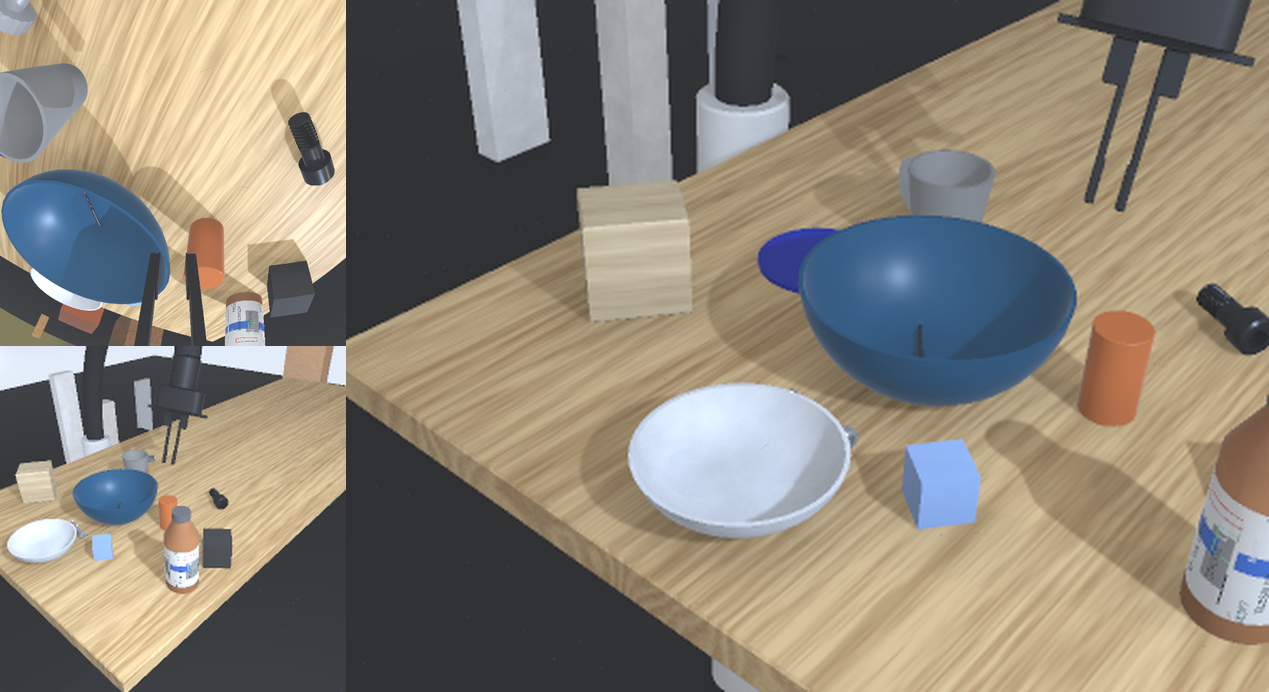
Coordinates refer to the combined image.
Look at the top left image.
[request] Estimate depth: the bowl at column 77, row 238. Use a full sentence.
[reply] Relative to the camera, the bowl at column 77, row 238 sits at a depth of 29.8 centimetres.
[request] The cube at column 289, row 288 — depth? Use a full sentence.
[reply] The cube at column 289, row 288 appears at a camera distance of 26.0 centimetres.
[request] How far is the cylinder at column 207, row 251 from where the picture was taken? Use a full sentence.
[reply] The camera sees the cylinder at column 207, row 251 at a depth of 22.5 centimetres.
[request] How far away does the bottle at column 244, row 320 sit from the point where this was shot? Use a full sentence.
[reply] The camera is separated from the bottle at column 244, row 320 by 29.7 centimetres.
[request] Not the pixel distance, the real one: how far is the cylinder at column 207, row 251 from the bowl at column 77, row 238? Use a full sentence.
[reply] Between the cylinder at column 207, row 251 and the bowl at column 77, row 238, the distance is 17.2 centimetres.
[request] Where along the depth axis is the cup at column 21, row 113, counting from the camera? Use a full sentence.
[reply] The estimated depth of the cup at column 21, row 113 from the camera is 17.7 centimetres.
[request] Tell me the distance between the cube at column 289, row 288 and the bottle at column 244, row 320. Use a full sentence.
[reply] distance from the cube at column 289, row 288 to the bottle at column 244, row 320 is roughly 8.5 centimetres
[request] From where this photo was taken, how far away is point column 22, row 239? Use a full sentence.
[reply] The range from the camera to point column 22, row 239 is 24.9 centimetres.
